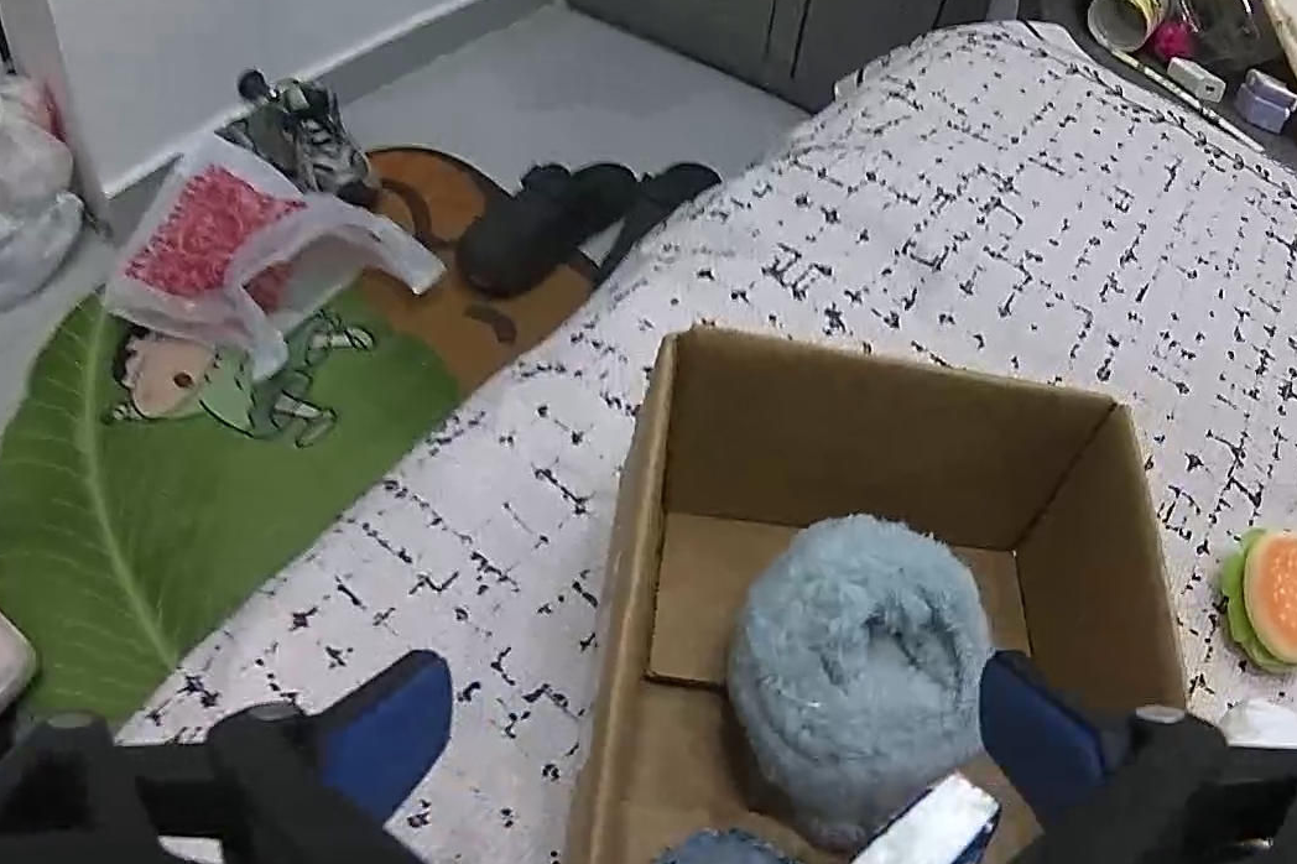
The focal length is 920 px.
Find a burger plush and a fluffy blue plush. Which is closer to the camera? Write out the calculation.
Burger plush: at (1281, 597), depth ≈ 32.2 cm
Fluffy blue plush: at (858, 662), depth ≈ 25.6 cm
Compare the depths: 25.6 < 32.2
Closer to the camera: fluffy blue plush
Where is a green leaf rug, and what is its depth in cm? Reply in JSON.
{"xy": [170, 487], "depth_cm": 83.7}
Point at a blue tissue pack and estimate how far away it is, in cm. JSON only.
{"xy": [912, 855], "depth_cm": 21.3}
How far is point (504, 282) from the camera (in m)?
1.039
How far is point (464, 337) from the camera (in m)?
1.004
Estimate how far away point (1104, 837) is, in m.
0.072
